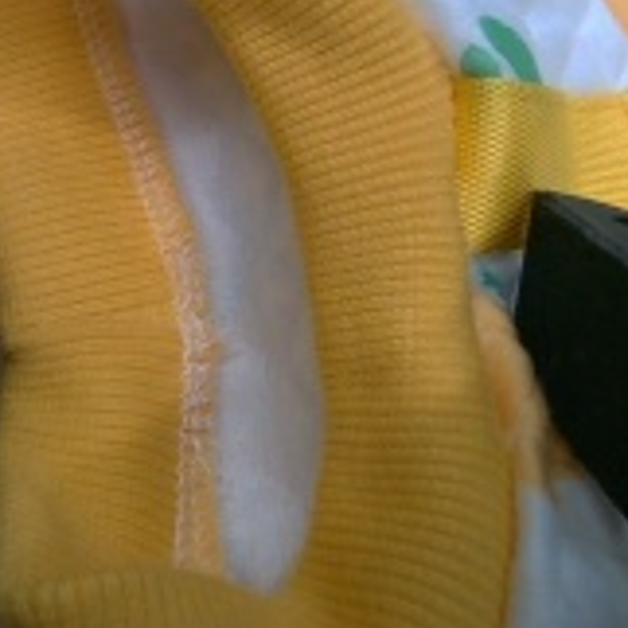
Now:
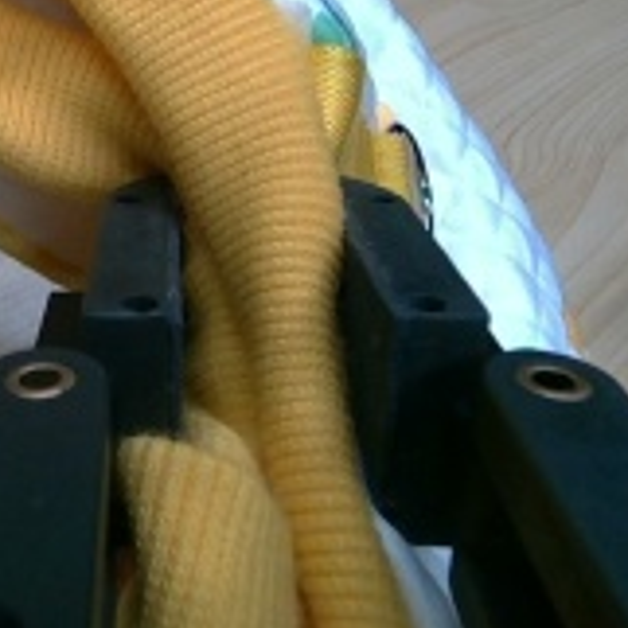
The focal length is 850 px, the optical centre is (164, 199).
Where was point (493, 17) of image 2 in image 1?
out of view
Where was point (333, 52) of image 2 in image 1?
moved
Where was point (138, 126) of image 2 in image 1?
moved
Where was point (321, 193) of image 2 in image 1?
moved
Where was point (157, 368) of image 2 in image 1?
on the gripper
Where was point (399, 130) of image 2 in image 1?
moved
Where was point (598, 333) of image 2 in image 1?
out of view
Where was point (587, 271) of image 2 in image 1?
out of view
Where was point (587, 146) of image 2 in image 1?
out of view
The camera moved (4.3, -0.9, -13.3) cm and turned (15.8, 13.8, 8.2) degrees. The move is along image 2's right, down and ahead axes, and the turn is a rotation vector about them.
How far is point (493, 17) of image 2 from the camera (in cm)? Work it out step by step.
In image 1: out of view, so can't triangulate
Depth by eye ≈ 40.2 cm
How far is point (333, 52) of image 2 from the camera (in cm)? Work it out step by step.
In image 1: it moved, so can't triangulate
Depth by eye ≈ 11.5 cm
